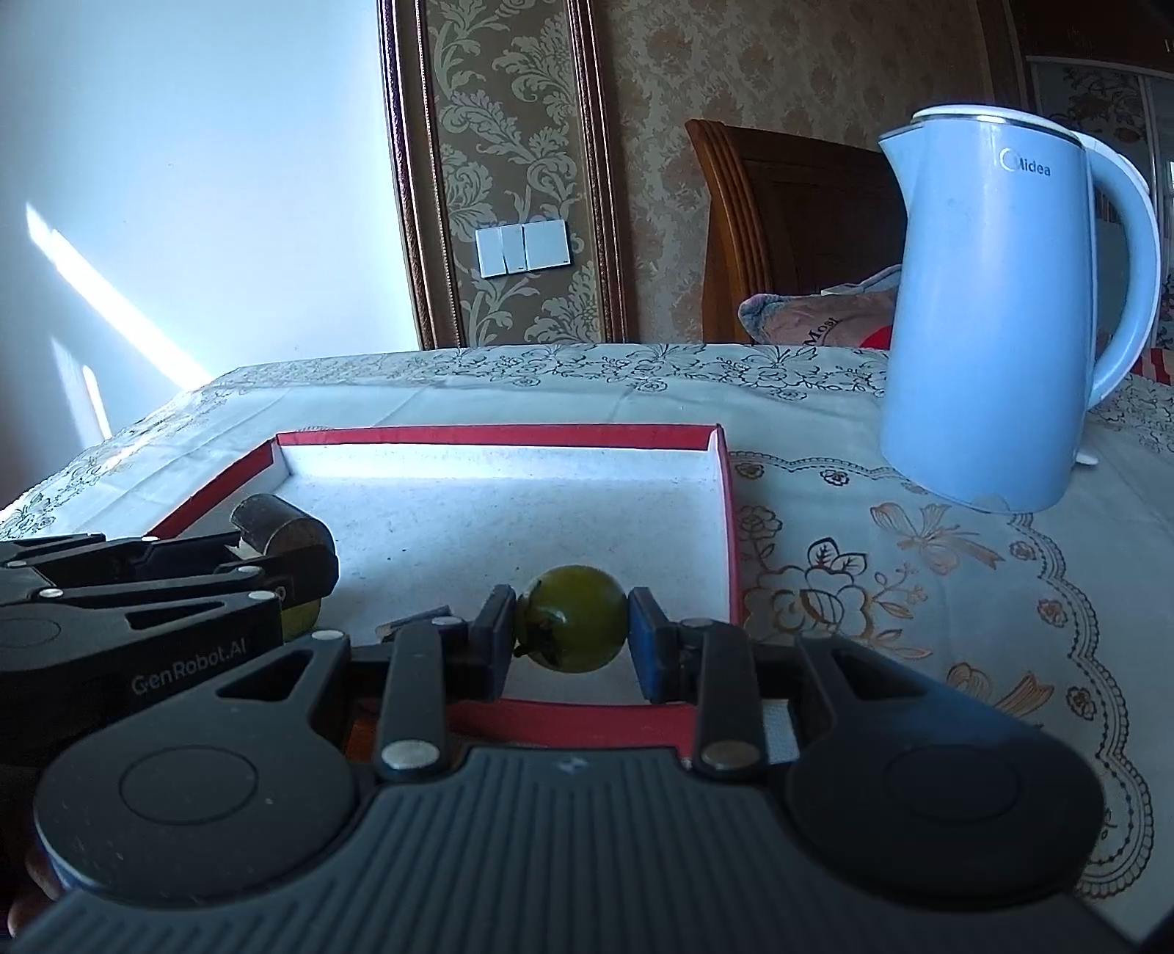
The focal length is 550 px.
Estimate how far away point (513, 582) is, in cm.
25.0
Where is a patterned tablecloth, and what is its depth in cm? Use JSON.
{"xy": [917, 558], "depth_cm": 22.6}
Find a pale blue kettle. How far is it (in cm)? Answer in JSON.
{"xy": [1006, 308], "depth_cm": 21.8}
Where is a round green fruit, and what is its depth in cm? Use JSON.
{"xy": [573, 618], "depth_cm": 12.9}
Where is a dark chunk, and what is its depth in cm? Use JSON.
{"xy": [279, 524], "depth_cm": 17.5}
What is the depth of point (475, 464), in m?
0.339
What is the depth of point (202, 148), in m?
0.691
